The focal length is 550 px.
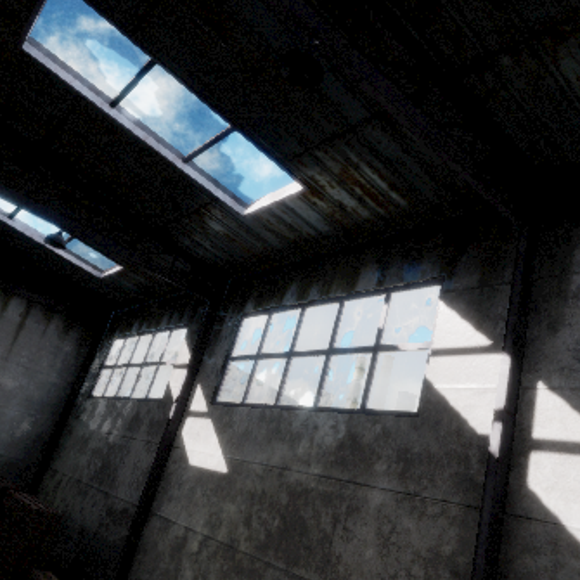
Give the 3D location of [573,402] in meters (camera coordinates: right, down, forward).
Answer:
(2.96, 1.17, 5.66)

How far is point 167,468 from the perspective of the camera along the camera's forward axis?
11.8 metres

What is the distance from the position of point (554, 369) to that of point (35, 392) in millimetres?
16648

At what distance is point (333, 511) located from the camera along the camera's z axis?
7.63 meters

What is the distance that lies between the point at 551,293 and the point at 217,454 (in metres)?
6.80

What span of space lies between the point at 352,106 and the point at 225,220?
450 centimetres

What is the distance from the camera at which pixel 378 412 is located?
785 centimetres

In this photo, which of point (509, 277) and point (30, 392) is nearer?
point (509, 277)

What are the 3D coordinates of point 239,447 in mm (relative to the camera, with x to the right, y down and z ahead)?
(-889, 2852, 10060)

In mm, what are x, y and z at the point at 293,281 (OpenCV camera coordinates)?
(89, -169, 11122)

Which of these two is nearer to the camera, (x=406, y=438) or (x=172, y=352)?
(x=406, y=438)

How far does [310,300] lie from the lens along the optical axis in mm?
10375

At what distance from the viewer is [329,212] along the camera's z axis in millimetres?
9393

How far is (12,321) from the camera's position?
18.0 metres

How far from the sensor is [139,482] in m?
12.5

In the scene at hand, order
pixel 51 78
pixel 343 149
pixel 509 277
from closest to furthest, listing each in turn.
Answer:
pixel 509 277
pixel 343 149
pixel 51 78

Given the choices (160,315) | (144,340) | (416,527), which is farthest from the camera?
(144,340)

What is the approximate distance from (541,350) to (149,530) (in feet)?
28.4

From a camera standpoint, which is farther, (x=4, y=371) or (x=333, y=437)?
(x=4, y=371)

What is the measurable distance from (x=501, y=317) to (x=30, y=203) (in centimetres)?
900

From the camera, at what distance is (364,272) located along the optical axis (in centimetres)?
942

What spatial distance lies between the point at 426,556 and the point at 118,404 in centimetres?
1128

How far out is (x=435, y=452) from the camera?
6729mm
